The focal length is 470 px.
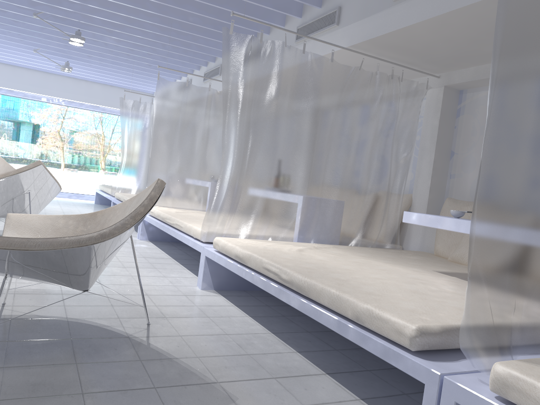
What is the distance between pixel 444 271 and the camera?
116 inches

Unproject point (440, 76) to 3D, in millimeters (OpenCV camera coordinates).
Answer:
(1538, -1138, 4215)

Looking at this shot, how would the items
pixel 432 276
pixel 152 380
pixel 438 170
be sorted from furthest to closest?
pixel 438 170 → pixel 432 276 → pixel 152 380

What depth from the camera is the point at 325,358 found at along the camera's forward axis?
7.44 ft

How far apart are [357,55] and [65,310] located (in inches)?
118

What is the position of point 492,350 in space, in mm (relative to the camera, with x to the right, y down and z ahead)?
(654, 437, 1376)

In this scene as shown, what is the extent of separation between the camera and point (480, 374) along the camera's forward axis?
4.73ft

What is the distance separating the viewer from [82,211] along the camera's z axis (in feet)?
24.6

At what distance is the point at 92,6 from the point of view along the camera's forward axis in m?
5.01

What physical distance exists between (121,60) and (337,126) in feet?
16.3

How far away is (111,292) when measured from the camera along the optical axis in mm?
2948

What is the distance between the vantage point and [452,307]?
1.87 meters

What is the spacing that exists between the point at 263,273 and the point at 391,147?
2.03 m

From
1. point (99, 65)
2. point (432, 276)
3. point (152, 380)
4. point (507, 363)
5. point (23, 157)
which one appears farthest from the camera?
point (23, 157)

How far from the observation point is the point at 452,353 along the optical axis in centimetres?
162

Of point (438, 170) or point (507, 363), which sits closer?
point (507, 363)

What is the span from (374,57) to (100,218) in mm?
2570

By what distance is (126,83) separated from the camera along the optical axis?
31.3ft

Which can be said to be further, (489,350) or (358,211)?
(358,211)

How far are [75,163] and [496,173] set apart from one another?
36.8 feet

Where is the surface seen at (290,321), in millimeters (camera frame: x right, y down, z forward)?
(123, 718, 2824)

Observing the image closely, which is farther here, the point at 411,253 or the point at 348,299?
the point at 411,253

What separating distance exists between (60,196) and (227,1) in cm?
668
